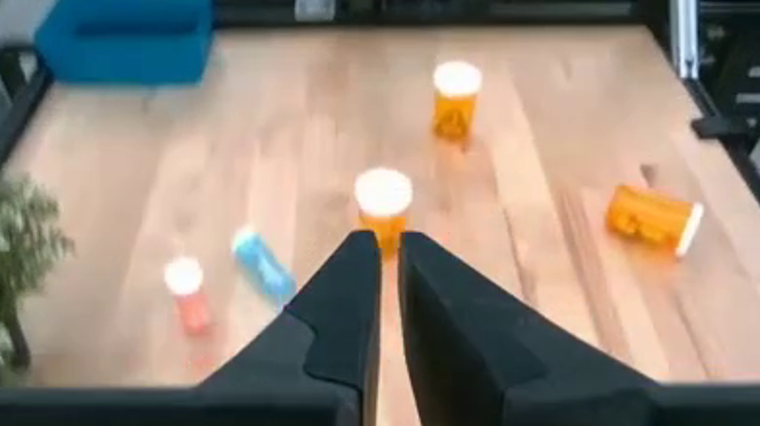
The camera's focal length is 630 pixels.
Operator: If an object sitting exactly at the photo's centre swapped places with the small orange medicine bottle seen at column 658, row 217, which way would that object move, right or left?
Robot: right
Operator: Were the photo reflected across its vertical midline, where would the small orange medicine bottle seen at column 658, row 217 end up, right or left?
Robot: left
Operator: If the photo were rotated 90 degrees clockwise, which would be further left: the light blue bottle seen at column 274, row 281 or the small orange medicine bottle seen at column 658, row 217?
Robot: the light blue bottle
